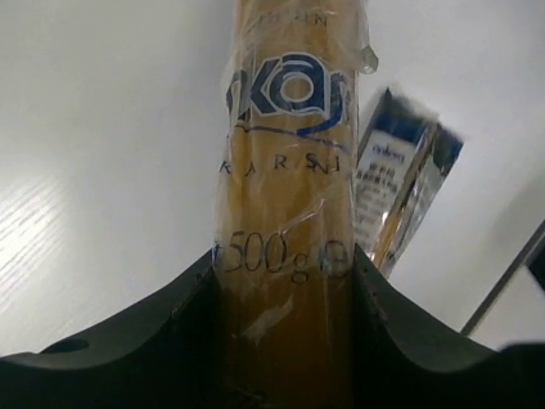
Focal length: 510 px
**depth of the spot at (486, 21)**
46cm

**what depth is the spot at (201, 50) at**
37cm

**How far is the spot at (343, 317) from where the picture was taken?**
12cm

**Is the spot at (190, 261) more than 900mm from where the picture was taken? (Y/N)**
N

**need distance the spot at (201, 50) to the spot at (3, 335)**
23cm

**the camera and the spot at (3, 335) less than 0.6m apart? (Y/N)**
Y

